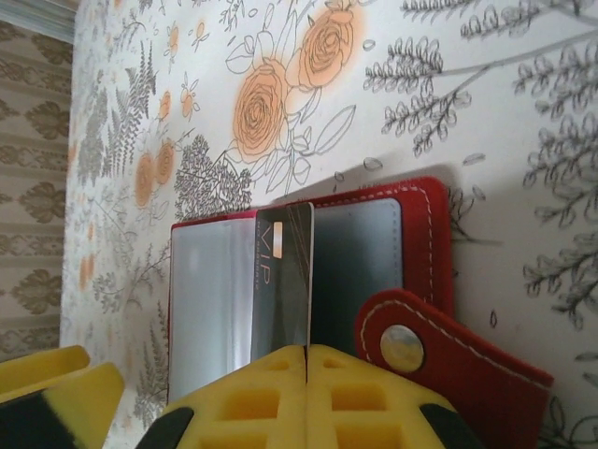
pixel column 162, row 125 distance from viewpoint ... 241 mm
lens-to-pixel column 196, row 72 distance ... 204 mm
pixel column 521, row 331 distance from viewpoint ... 73 mm
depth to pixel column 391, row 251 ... 91 mm
